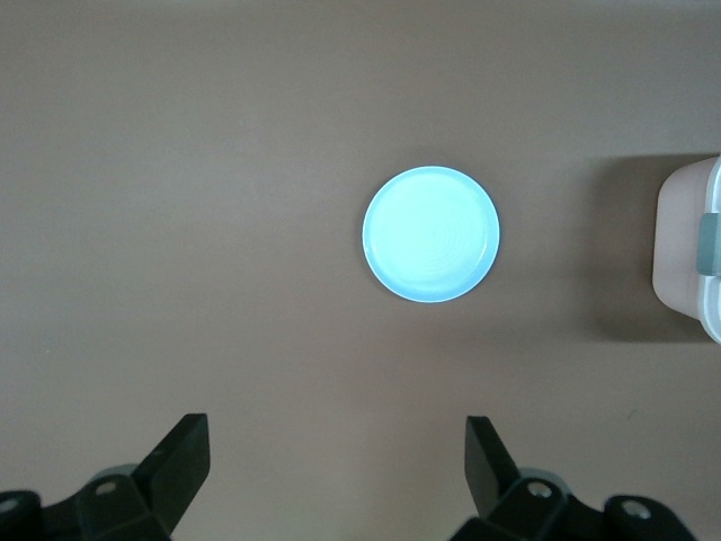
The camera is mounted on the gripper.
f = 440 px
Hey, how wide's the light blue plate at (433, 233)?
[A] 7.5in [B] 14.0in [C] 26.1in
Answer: [A] 7.5in
